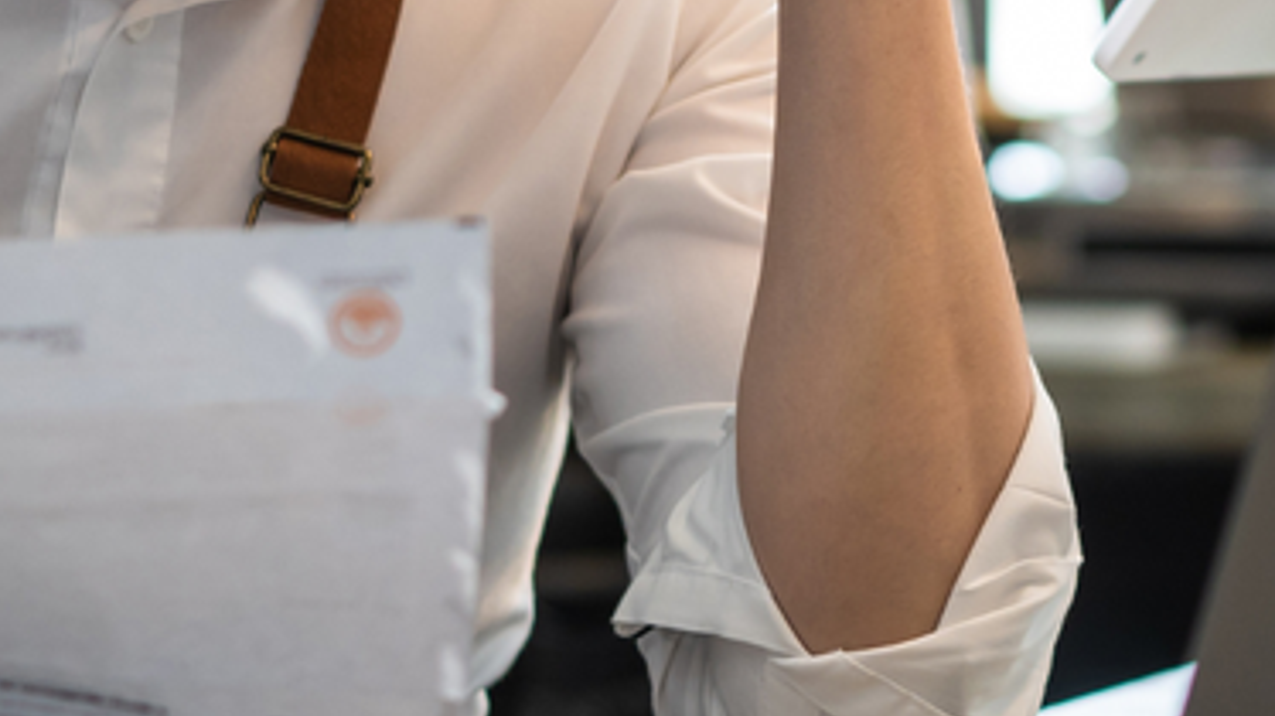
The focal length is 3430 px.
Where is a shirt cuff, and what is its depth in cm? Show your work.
Pixel: (877, 687)
Edges: (625, 632), (1061, 618)
Apparent size = √((1061 − 625)² + (632 − 618)²) = 436 px
Physical size ≈ 14.7 cm
Depth = focal length × physical size ÷ apparent size = 3430 × 14.7 ÷ 436 = 115.6 cm
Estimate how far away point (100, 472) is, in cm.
81.6
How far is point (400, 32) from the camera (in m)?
1.301
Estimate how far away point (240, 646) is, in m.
0.836
